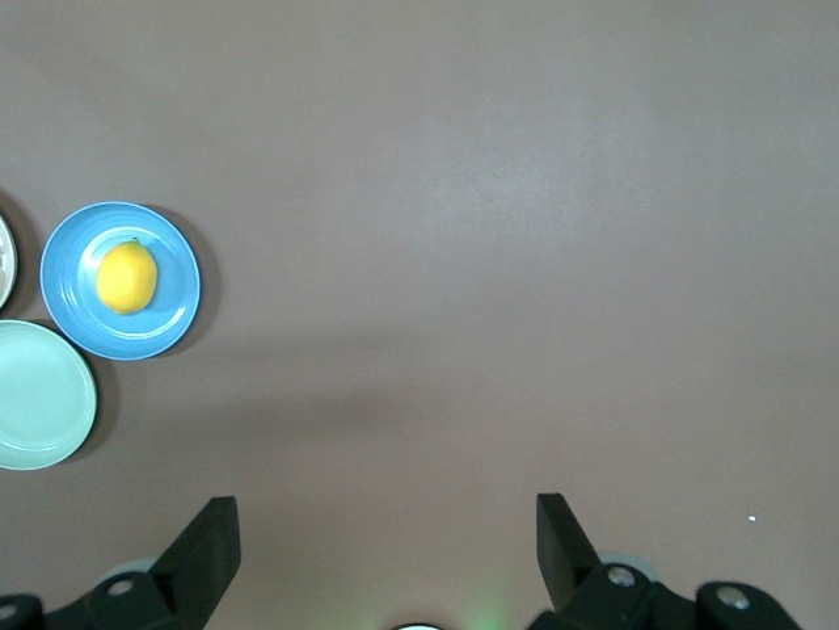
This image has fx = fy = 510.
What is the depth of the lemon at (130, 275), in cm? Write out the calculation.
Physical size ≈ 7.5 cm
Opposite edges: (103, 303), (149, 256)
Size in pixels = sqrt((149 - 103)^2 + (303 - 256)^2) = 66 px
Depth = focal length * physical size / size in pixels = 510 * 7.5 / 66 = 58.0 cm
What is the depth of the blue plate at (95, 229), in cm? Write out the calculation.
Physical size ≈ 19.5 cm
Opposite edges: (41, 280), (199, 280)
Size in pixels = 199 - 41 = 158 px
Depth = focal length * physical size / size in pixels = 510 * 19.5 / 158 = 62.9 cm
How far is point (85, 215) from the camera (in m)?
0.620
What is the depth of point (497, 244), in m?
0.646
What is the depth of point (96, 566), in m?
0.705
